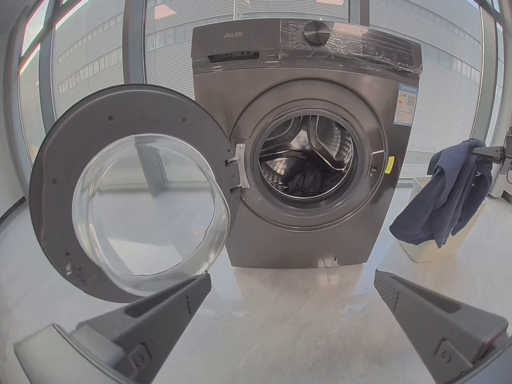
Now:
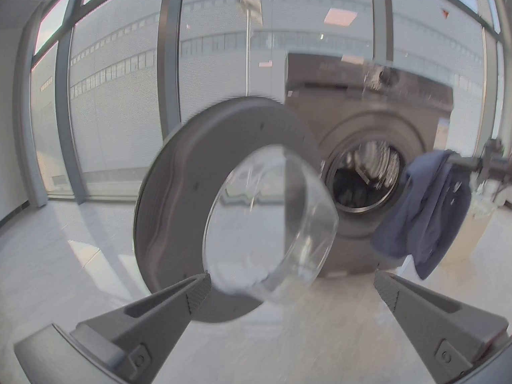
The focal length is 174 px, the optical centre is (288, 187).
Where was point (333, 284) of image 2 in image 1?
[285, 279]
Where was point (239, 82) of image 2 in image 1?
hidden
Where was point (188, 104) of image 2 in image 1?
hidden
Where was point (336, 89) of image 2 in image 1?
[247, 58]
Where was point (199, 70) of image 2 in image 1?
[164, 59]
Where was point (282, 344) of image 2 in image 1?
[218, 338]
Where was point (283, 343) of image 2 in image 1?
[219, 337]
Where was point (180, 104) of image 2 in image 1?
hidden
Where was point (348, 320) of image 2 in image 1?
[293, 322]
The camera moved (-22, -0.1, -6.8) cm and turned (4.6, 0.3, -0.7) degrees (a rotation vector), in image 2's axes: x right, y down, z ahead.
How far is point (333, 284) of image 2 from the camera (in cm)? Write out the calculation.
Match in image 1: (285, 279)
Lens distortion: too large to triangulate
Depth by eye ≈ 69.8 cm
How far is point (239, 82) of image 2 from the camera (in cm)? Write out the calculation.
Match in image 1: hidden, so can't triangulate
Depth by eye ≈ 104.7 cm
